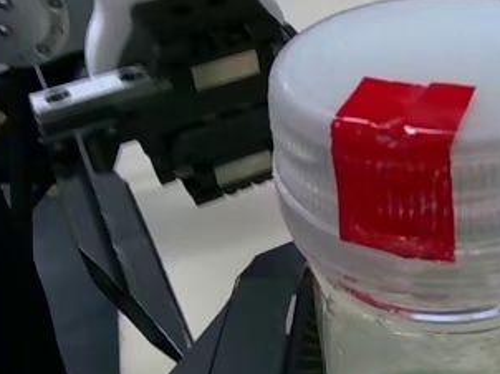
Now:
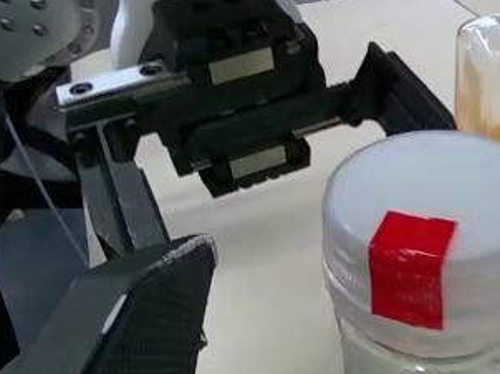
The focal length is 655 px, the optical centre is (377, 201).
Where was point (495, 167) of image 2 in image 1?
moved
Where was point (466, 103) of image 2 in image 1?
out of view
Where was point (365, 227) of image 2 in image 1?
moved
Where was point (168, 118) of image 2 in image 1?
moved
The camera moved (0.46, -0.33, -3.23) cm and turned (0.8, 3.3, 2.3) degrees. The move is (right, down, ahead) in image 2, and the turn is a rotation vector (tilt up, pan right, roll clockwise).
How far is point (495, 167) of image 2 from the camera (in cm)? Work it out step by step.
Same point in image 1: it moved, so can't triangulate
Depth by eye ≈ 10.6 cm
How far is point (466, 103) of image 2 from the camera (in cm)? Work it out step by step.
Same point in image 1: out of view, so can't triangulate
Depth by eye ≈ 37.6 cm
